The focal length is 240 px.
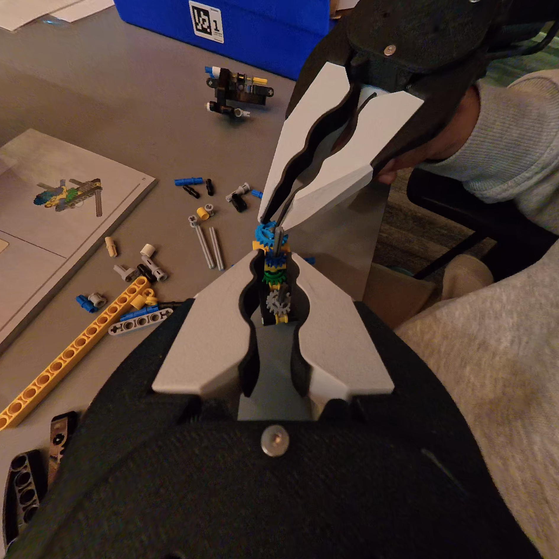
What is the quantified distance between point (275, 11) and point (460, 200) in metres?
0.28

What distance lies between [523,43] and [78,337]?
2.07 metres

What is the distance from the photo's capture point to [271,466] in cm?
4.7

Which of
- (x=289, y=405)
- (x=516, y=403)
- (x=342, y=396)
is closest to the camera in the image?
(x=342, y=396)

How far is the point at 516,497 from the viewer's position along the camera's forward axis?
0.09 metres

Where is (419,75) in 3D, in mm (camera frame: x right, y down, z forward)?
(75, -110, 127)

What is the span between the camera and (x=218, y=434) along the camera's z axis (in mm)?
51

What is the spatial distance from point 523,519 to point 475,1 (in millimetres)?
227

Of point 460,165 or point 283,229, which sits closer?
point 283,229

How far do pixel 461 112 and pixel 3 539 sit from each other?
34.6 cm

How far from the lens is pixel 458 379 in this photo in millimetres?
126

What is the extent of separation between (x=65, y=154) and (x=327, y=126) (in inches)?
8.89

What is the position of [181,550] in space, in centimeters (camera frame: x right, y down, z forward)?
(-1.5, 4.2, 3.7)

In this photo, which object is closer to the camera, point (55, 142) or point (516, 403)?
point (516, 403)

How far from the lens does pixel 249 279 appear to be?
107 mm

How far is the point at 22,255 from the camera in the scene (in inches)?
6.50

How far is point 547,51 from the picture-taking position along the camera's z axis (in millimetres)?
2393

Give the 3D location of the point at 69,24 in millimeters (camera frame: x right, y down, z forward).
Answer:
(-267, -325, 301)

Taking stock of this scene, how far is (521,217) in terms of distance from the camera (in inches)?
9.53

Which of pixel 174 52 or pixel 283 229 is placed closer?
pixel 283 229

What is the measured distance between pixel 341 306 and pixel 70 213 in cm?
21.6

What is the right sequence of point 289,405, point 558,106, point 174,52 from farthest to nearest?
point 174,52 > point 558,106 > point 289,405

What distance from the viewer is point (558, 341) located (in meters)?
0.12
